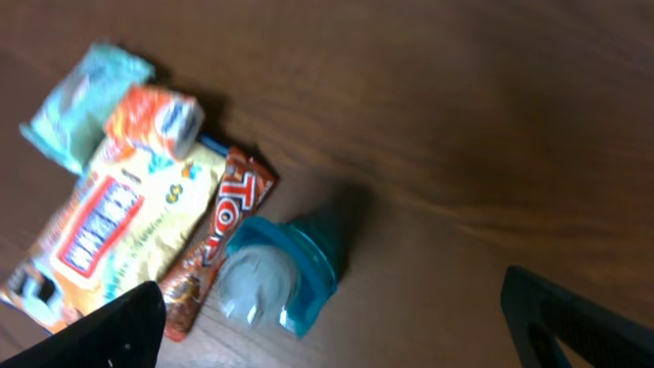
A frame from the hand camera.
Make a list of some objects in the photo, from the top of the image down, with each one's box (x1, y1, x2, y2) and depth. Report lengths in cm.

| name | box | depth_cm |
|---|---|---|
| light blue candy packet | [19, 43, 154, 175] | 30.2 |
| orange wrapped candy | [105, 86, 204, 160] | 27.9 |
| brown candy stick wrapper | [159, 148, 276, 341] | 29.6 |

